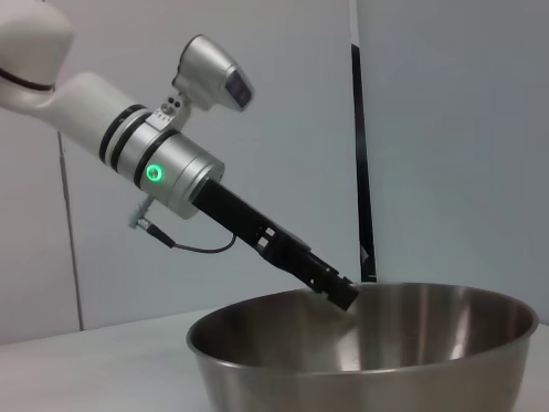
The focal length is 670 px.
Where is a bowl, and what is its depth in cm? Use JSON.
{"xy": [381, 398], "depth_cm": 33.3}
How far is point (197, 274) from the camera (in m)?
0.891
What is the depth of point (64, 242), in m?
0.806
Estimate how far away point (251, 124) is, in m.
0.897
